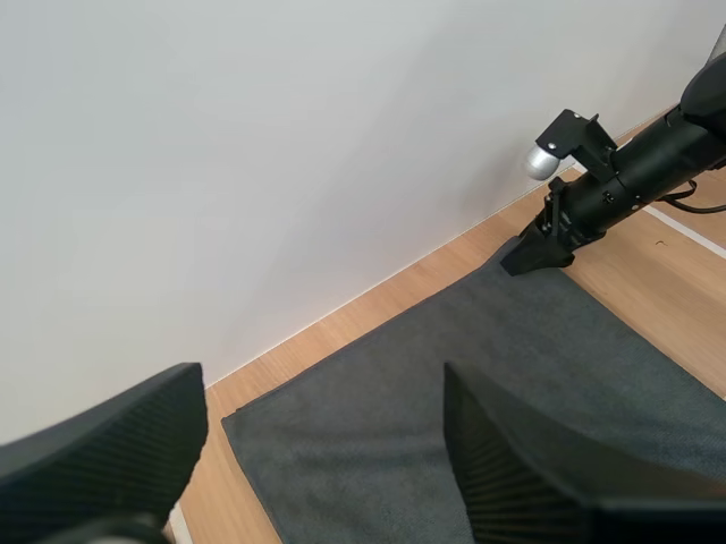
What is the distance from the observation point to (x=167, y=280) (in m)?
0.34

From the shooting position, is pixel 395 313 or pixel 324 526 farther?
pixel 395 313

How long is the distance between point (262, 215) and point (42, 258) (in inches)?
5.86

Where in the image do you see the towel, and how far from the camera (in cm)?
[465, 329], 46.4 cm

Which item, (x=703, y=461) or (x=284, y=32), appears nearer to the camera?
(x=284, y=32)

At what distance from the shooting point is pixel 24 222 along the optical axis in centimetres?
25.8

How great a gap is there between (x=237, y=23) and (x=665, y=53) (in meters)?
0.54

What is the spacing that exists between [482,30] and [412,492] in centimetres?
38.8

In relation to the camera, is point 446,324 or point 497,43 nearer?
point 497,43

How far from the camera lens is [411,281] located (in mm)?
512

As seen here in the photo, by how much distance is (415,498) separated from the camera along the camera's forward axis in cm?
36.7

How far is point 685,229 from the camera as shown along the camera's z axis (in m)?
0.51

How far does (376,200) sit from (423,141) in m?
0.07

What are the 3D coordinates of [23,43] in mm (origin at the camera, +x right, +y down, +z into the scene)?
(-163, -106, 205)

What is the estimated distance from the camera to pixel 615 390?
406mm

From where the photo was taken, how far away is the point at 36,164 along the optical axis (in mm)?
242

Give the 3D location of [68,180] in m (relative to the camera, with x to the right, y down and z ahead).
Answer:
(-0.177, -0.052, 0.256)

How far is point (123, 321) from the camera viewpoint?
13.60 inches
